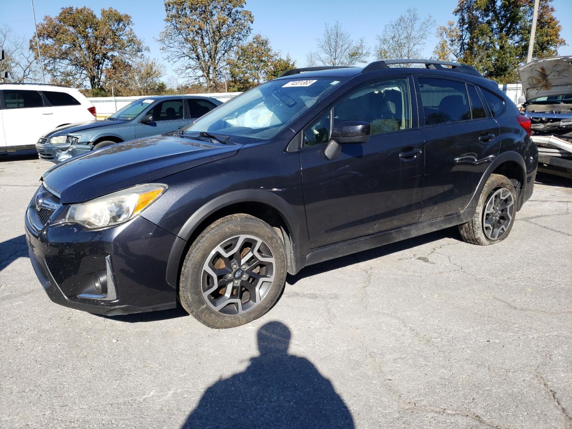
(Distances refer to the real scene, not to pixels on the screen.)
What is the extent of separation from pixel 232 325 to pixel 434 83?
9.35ft

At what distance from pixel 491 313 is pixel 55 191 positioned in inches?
129

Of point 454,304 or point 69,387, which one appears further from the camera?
point 454,304

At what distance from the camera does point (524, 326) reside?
3.20m

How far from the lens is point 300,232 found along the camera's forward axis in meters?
3.33

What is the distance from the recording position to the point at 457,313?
3.40m

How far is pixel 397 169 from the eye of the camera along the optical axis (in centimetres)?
373

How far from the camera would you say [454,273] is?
13.6ft

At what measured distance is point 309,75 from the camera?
4145 millimetres

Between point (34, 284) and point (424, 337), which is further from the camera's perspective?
point (34, 284)

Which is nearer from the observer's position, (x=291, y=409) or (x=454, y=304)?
(x=291, y=409)

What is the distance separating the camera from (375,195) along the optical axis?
3.64 metres

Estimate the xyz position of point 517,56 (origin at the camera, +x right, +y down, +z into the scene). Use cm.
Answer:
(1704, -1165, 3297)

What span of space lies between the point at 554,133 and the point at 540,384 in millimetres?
7227

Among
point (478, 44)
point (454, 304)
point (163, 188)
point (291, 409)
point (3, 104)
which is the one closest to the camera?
point (291, 409)

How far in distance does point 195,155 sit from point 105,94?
3945cm

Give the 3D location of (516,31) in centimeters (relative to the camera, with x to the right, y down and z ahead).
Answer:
(1712, -1354, 3325)

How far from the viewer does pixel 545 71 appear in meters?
8.36

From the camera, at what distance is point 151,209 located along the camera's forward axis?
274 cm

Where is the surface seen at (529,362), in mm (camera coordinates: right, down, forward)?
(1500, 911, 2758)

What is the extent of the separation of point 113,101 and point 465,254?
89.0 ft

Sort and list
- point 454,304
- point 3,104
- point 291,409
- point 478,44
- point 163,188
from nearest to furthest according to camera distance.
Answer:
point 291,409, point 163,188, point 454,304, point 3,104, point 478,44

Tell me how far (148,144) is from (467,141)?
9.47 ft
